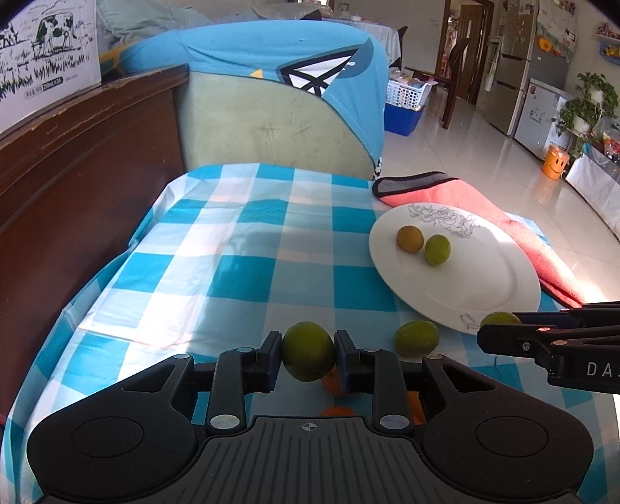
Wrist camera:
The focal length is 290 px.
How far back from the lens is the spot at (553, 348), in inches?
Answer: 3.9 inches
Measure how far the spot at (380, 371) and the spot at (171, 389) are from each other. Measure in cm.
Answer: 6.5 centimetres
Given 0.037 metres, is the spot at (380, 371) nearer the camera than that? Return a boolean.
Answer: false
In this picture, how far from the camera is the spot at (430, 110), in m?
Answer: 2.360 metres
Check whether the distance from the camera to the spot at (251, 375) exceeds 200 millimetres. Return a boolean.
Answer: false
